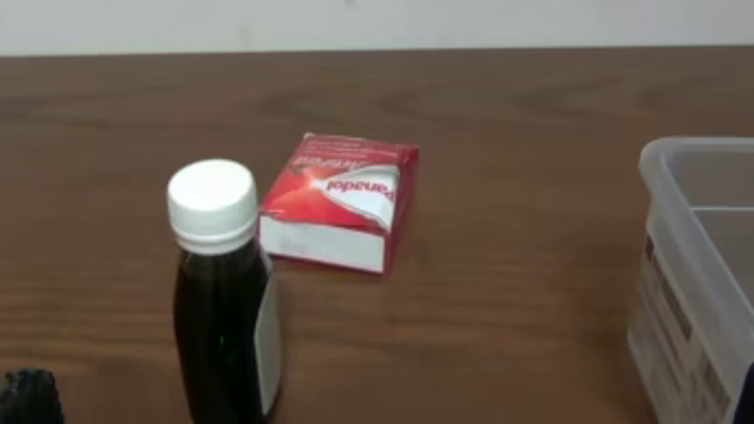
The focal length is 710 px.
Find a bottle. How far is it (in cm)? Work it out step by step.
Pixel: (226, 289)
Edge pixels: (175, 305), (273, 297)
Span in pixels = sqrt((273 - 175)^2 + (305 - 297)^2) = 98 px
True span ≈ 3.7 cm
Distance from the camera = focal length * true span / span in pixels = 710 * 3.7 / 98 = 26.8 cm
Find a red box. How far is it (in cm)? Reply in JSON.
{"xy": [337, 202], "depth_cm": 36.7}
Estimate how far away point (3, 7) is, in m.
0.58
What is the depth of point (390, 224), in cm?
36.2
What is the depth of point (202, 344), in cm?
25.4
